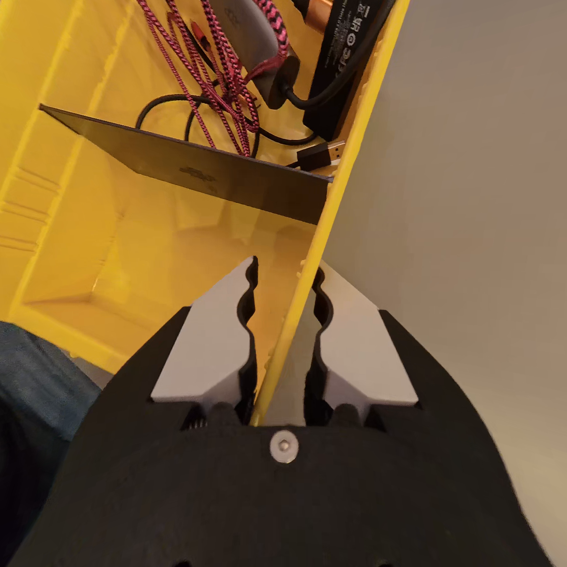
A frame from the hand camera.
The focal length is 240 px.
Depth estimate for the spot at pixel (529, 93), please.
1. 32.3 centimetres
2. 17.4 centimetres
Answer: 2
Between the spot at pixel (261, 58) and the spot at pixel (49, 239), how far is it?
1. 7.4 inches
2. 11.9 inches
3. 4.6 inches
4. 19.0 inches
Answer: 1
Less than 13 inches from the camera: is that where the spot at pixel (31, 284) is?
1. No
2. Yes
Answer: 2
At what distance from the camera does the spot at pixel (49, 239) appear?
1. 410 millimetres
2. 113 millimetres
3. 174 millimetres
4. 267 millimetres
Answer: 3
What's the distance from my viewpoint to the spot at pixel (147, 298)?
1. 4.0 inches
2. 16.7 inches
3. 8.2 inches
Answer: 3
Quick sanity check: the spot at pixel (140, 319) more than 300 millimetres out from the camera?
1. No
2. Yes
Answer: 1
